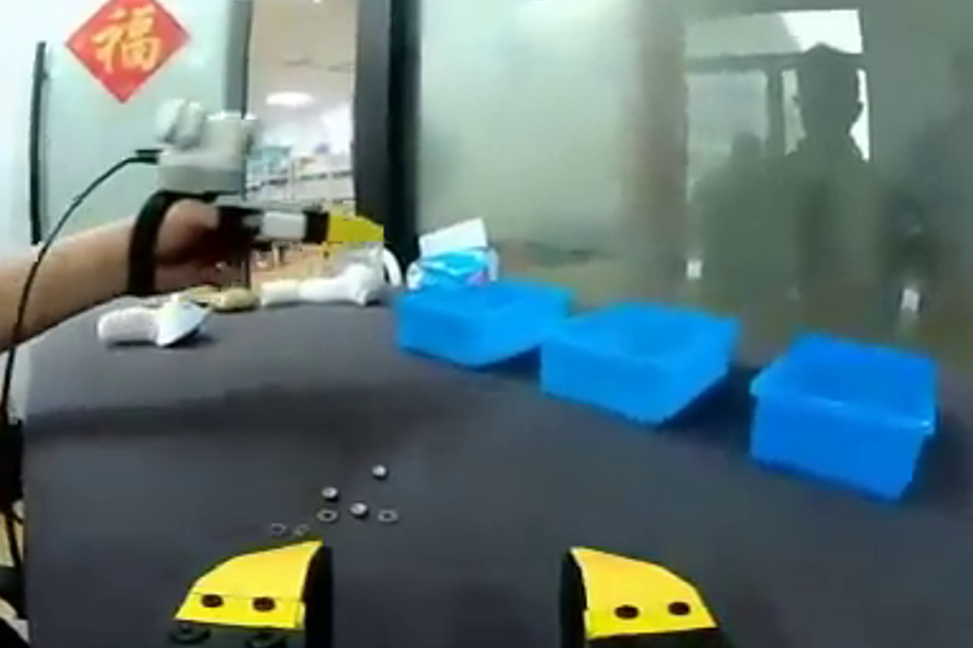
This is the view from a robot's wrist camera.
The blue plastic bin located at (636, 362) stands 0.050 m high.
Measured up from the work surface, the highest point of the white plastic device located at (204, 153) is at 0.224 m.
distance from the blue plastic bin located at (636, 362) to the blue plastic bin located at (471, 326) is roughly 0.166 m
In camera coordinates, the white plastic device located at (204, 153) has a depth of 0.355 m.
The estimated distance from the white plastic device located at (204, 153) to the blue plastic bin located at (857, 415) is 0.456 m.
